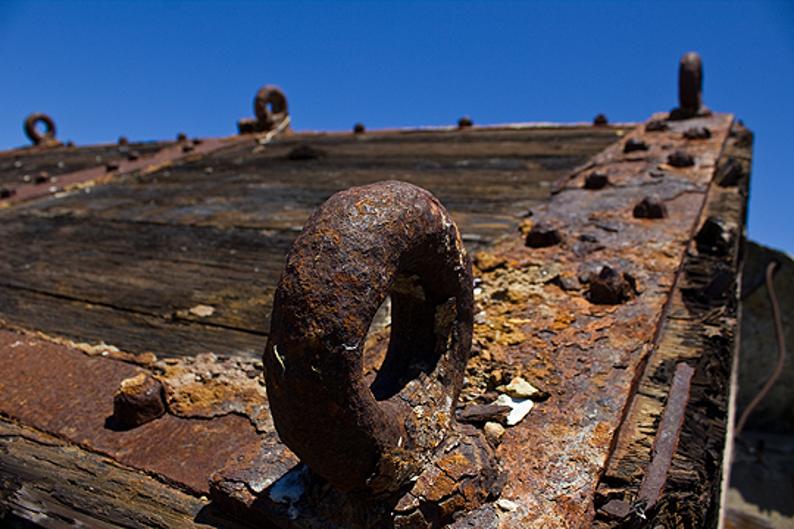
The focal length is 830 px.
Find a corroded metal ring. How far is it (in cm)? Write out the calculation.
Pixel: (340, 322)
Endpoints: (349, 490), (390, 184)
Apparent size = sqrt((390 - 349)^2 + (490 - 184)^2) = 309 px
Physical size: about 14.4 cm
Distance from the camera = focal length * physical size / apparent size = 830 * 14.4 / 309 = 38.7 cm
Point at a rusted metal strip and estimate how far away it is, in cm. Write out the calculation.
Pixel: (665, 440)
Endpoints: (643, 516), (688, 365)
Apparent size = sqrt((688 - 643)^2 + (516 - 365)^2) = 158 px
Physical size: about 9.2 cm
Distance from the camera = focal length * physical size / apparent size = 830 * 9.2 / 158 = 48.3 cm
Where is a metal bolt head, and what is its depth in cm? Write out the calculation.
Pixel: (138, 401)
Endpoints: (116, 422), (158, 381)
Apparent size = sqrt((158 - 116)^2 + (422 - 381)^2) = 59 px
Physical size: about 3.8 cm
Distance from the camera = focal length * physical size / apparent size = 830 * 3.8 / 59 = 53.5 cm
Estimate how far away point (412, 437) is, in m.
0.423
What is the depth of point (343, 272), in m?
0.369
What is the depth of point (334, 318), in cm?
36.2
